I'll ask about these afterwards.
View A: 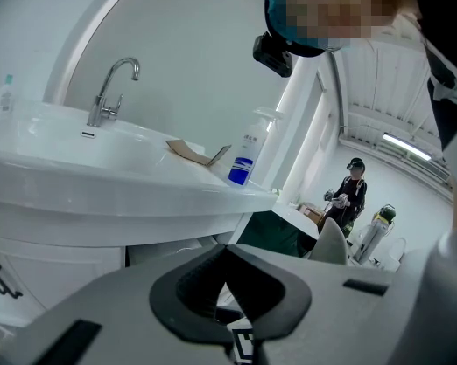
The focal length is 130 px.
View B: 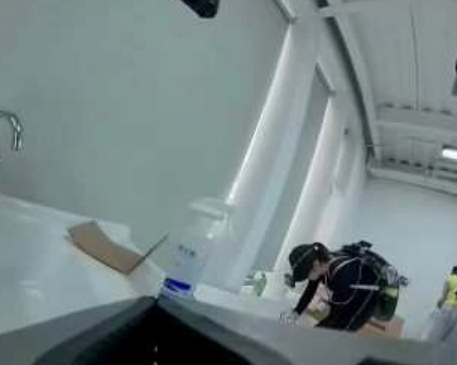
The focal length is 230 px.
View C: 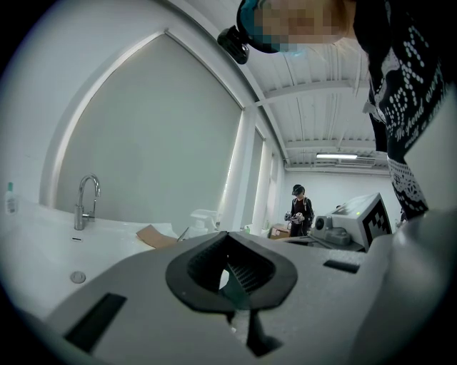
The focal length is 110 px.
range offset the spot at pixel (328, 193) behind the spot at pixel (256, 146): 49.8 centimeters.
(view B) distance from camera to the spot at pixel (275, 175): 154.1 centimeters.
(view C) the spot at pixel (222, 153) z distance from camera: 148.5 centimeters.
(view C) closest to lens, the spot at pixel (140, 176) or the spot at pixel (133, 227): The spot at pixel (133, 227).
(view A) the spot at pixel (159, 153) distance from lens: 47.9 centimeters.
